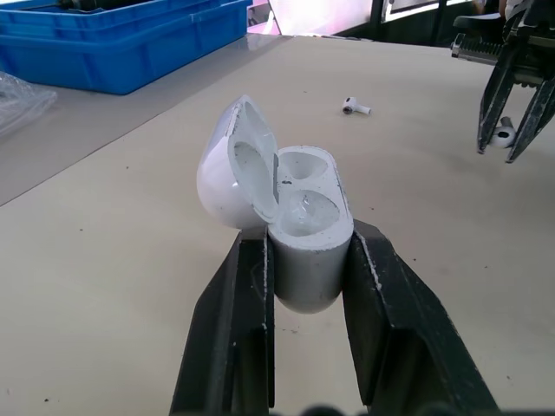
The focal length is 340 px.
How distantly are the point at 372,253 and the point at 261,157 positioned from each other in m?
0.04

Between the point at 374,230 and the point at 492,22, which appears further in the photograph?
the point at 492,22

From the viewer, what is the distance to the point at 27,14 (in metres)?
0.37

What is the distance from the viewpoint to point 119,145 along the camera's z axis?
290 millimetres

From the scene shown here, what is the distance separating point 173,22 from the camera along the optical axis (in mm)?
426

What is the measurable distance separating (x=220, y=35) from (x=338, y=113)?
31.6cm

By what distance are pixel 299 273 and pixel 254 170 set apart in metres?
0.03

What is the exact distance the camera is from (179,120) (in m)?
0.33

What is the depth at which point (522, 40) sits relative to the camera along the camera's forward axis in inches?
7.86

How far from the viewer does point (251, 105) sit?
10.3cm

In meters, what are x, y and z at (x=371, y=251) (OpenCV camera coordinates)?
(0.020, 0.010, 0.074)

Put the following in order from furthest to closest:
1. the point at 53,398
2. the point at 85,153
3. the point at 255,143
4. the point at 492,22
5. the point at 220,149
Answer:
the point at 85,153 → the point at 492,22 → the point at 53,398 → the point at 255,143 → the point at 220,149

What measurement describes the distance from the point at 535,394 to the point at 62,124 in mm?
398

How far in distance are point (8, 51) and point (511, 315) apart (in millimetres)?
553

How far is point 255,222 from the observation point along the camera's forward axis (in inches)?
2.92

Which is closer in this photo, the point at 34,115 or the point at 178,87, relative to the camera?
the point at 34,115

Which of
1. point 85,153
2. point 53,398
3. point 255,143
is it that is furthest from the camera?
point 85,153

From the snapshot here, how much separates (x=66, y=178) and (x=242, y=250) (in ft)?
0.77

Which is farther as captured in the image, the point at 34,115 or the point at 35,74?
the point at 35,74

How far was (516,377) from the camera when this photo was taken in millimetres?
131

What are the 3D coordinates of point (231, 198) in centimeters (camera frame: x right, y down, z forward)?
(-0.9, -0.2, 6.9)

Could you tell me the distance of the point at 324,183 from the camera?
0.320ft

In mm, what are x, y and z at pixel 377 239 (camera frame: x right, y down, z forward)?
(23, 7, 78)
